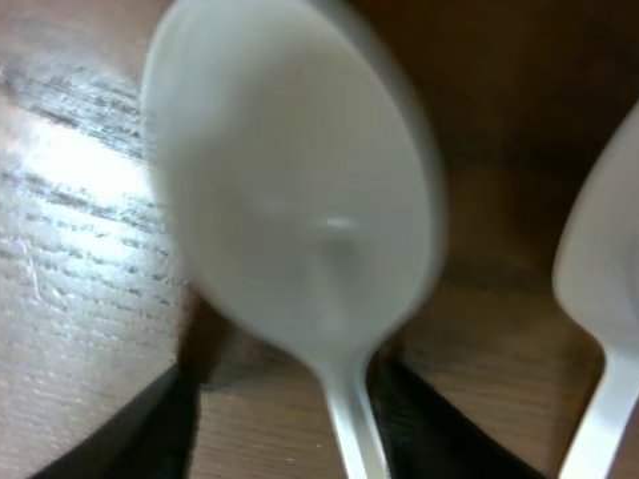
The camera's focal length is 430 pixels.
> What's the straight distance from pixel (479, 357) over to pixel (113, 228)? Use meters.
They're about 0.078 meters apart.
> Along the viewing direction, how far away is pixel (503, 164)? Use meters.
Around 0.070 meters.
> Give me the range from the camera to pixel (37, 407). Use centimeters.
9.8 centimeters, roughly.
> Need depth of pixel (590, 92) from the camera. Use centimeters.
That's 6.4 centimeters.
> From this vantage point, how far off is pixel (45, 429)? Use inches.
It's about 4.1 inches away.
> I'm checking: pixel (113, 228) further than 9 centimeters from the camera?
No
